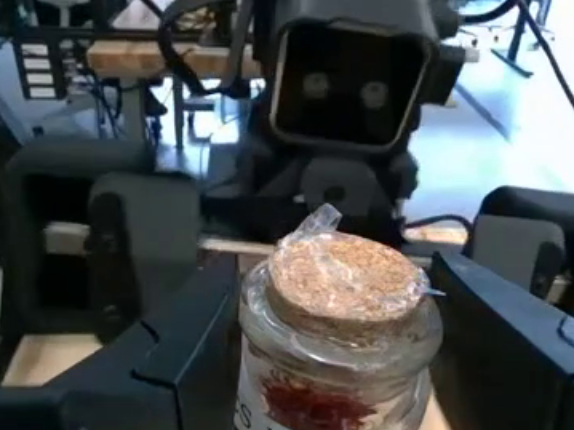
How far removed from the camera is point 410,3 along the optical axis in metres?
0.148

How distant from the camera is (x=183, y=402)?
65 mm

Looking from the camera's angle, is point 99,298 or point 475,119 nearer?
point 99,298

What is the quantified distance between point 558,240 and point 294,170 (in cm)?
7.9

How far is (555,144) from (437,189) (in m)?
1.070

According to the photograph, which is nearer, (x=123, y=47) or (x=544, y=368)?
(x=544, y=368)

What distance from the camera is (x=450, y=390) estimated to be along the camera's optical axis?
9.3 centimetres

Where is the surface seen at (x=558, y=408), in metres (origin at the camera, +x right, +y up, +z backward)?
(0.032, -0.023, -0.061)

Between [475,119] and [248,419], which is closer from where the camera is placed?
[248,419]

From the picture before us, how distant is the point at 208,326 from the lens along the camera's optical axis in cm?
7.5

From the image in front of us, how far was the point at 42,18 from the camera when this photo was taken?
161.0cm

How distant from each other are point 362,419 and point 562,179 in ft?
10.052

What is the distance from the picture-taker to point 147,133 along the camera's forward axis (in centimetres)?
162.9

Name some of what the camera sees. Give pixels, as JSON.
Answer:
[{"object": "small glass jar", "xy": [338, 357]}]

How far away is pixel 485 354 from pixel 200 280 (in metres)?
0.048

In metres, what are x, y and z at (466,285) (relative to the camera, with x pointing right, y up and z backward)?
(0.030, -0.012, -0.087)

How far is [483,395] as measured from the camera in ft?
0.265

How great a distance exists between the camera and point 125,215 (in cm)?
13.5
